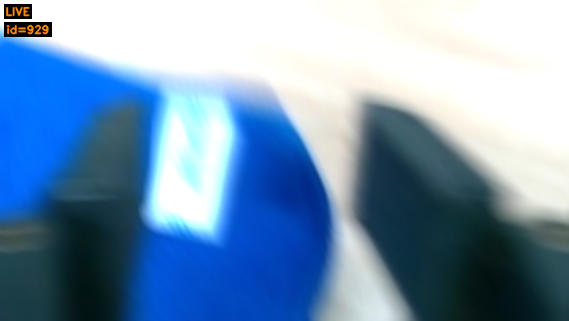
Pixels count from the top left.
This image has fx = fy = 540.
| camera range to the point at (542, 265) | 6.8 centimeters |
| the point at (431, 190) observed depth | 7.5 centimeters |
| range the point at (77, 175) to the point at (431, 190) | 4.7 centimeters |
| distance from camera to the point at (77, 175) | 7.1 centimeters |
